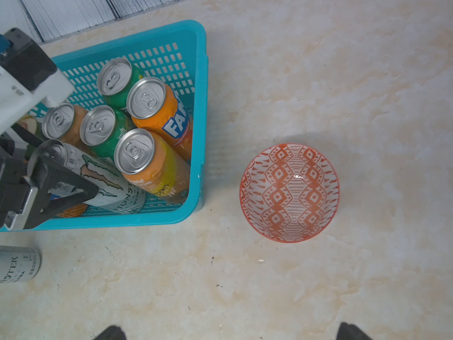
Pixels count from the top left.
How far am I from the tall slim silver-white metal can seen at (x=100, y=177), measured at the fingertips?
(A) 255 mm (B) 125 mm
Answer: (A) 255 mm
